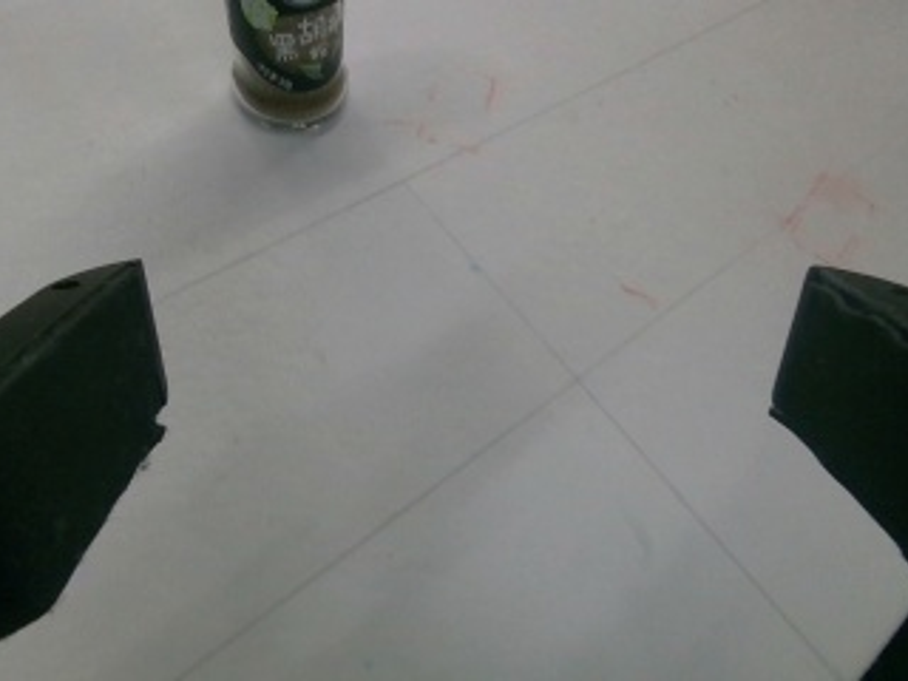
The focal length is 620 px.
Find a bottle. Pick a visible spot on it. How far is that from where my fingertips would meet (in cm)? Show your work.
Where the fingertips would meet: pixel (458, 314), depth: about 10.8 cm
Bottle: pixel (288, 66), depth: about 19.8 cm
Forward = object depth - fingertip depth = 19.8 - 10.8 = 9.0 cm
Right of the fingertips: about -5.1 cm
Down from the fingertips: about -8.4 cm
Distance = sqrt(forward^2 + right^2 + down^2) = sqrt(9.0^2 + (-5.1)^2 + (-8.4)^2) = 13.3 cm
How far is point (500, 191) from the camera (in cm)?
22.4
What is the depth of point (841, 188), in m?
0.250
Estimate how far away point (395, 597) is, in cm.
15.8
